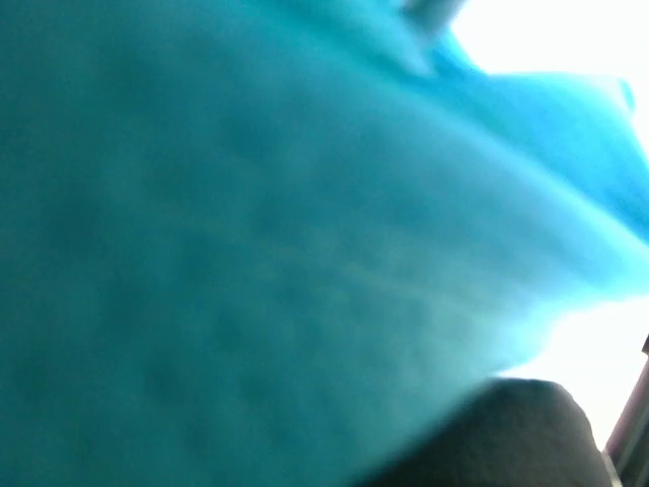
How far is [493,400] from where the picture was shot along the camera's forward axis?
0.106 feet

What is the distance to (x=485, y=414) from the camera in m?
0.031

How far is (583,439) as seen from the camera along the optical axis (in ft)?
0.098

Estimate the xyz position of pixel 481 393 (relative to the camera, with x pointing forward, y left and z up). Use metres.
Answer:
(0.032, -0.013, -0.012)

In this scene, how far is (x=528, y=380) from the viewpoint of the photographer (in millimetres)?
33

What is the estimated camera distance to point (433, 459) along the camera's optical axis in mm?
30

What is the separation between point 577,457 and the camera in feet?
0.099

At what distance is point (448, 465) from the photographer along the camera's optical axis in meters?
0.029

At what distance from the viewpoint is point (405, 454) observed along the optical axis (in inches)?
1.15

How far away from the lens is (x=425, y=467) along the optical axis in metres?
0.029
